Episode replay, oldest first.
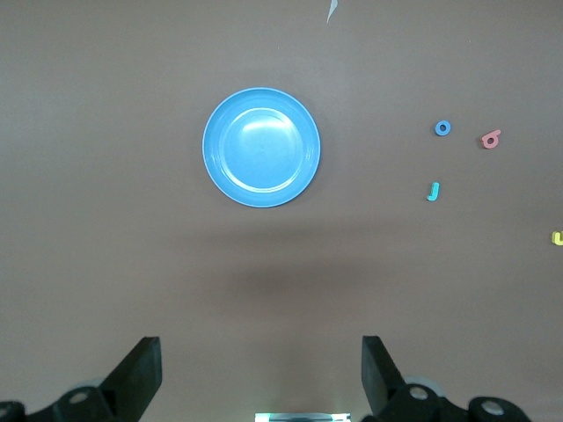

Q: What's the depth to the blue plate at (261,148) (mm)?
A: 585 millimeters.
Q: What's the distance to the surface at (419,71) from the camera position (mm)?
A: 559 millimeters.
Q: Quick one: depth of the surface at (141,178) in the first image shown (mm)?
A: 607 millimeters.
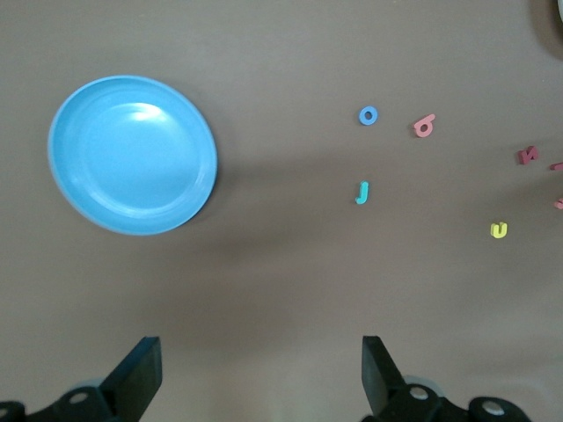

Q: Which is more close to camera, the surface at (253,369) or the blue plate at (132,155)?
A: The blue plate at (132,155).
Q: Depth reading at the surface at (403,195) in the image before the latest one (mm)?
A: 599 millimeters.
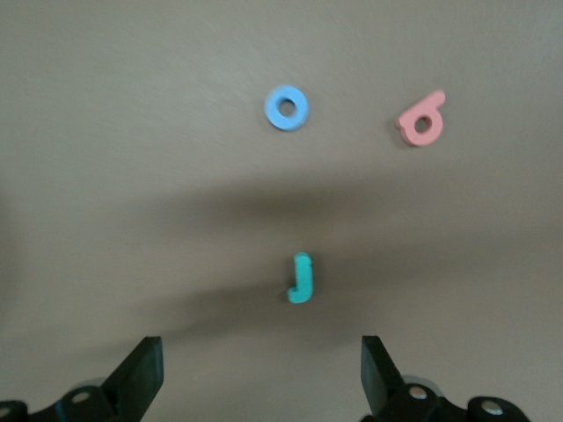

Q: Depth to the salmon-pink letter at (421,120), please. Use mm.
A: 217 millimeters.
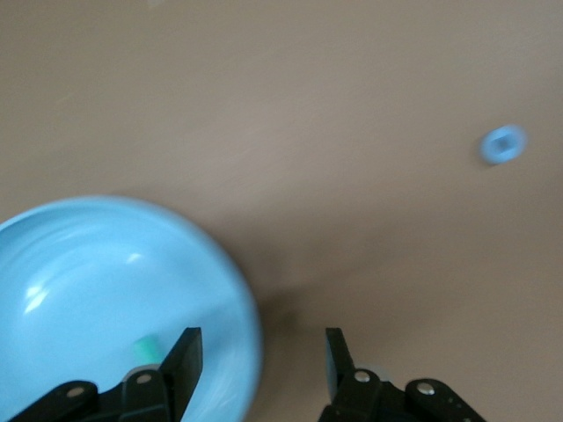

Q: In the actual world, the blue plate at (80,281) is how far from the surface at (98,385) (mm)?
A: 72 millimeters.
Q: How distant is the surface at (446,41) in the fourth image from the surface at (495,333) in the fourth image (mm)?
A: 219 millimeters.
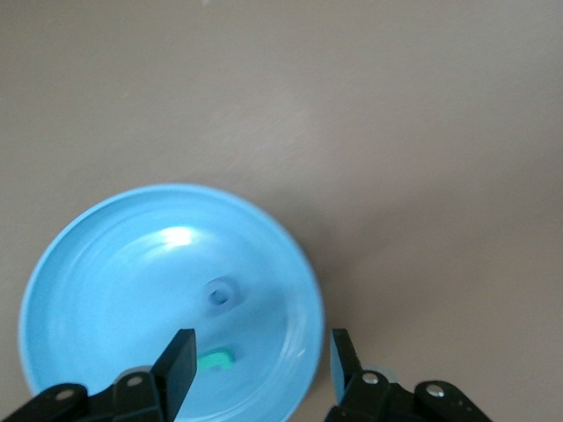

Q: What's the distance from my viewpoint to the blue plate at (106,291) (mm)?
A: 240 millimeters.
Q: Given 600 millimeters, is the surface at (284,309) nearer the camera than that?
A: Yes.
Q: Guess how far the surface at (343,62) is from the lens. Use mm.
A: 253 millimeters.
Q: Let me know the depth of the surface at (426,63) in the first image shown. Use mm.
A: 556 millimeters.
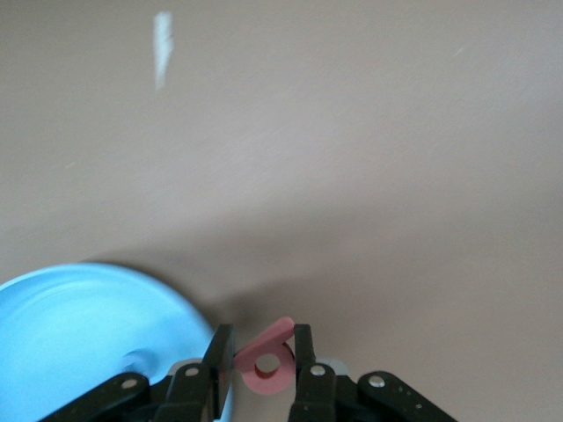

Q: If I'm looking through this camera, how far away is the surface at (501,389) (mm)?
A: 288 millimeters.
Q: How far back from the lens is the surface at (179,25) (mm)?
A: 249 millimeters.
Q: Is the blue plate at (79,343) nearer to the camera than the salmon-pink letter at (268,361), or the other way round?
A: The salmon-pink letter.
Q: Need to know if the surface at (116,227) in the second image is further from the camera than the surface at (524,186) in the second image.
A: No.
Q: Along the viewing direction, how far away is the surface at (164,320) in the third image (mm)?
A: 227 millimeters.
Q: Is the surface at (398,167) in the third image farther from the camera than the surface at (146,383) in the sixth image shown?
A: Yes.
